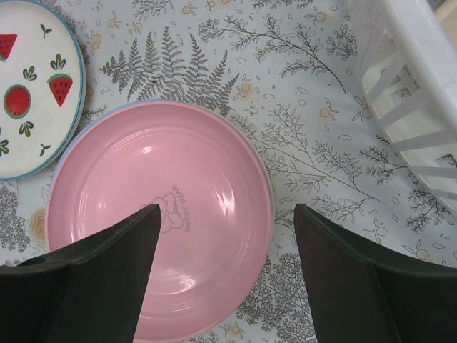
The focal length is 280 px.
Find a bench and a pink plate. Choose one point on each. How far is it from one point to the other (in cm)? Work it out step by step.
Bench: pixel (285, 86), depth ≈ 26.4 cm
Pink plate: pixel (164, 236), depth ≈ 25.3 cm
Gap across the image ≈ 17.8 cm
Depth gap = 26.4 − 25.3 = 1.1 cm
Total distance = √(gap across the image² + depth gap²) = √(17.8² + 1.1²) = 17.8 cm
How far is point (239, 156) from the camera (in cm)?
23.4
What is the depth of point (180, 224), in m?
0.251
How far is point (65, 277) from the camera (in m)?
0.063
